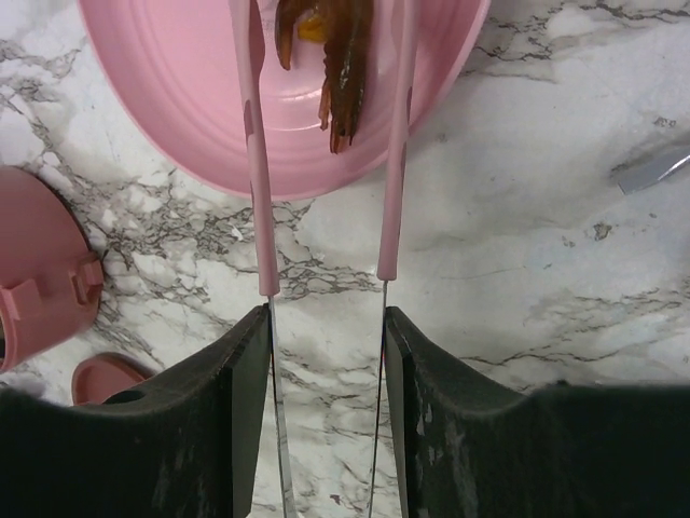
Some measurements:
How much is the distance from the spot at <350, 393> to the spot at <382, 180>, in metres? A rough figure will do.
0.13 m

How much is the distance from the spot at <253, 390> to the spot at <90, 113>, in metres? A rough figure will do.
0.25 m

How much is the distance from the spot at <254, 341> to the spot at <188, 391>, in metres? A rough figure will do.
0.03 m

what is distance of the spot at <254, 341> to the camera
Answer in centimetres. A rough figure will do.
11 cm

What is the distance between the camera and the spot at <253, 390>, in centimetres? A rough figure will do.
10 cm

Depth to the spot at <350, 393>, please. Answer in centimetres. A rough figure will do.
25 cm

